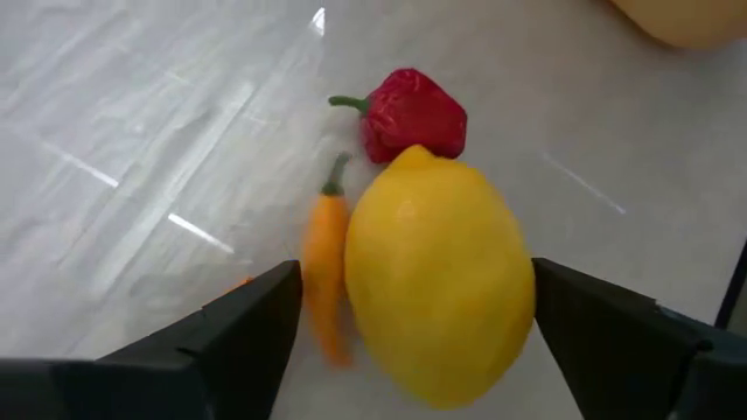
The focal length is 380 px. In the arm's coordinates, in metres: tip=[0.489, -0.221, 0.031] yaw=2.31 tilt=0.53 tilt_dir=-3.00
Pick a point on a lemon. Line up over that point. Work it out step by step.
Lemon: at (438, 274)
Where the gripper would land: (411, 279)
Error right in the image ≈ -0.005 m (measured parallel to the ground, though from here the point appears right of the landing spot)
Error up in the image ≈ 0.003 m
Image right, in the arm's axes = (cos(yaw), sin(yaw)) = (cos(2.31), sin(2.31)) = (-0.674, 0.739)
Image up, in the arm's axes = (-sin(yaw), cos(yaw)) = (-0.739, -0.674)
Move = error right × image right + error up × image up = -0.005 × (-0.674, 0.739) + 0.003 × (-0.739, -0.674) = (0.001, -0.006) m
New position = tip + move = (0.489, -0.221) + (0.001, -0.006) = (0.490, -0.227) m
Distance to move = √(0.001² + (-0.006)²) = 0.006 m
Lined up to begin with (within 0.02 m)? 0.006 < 0.02, so yes
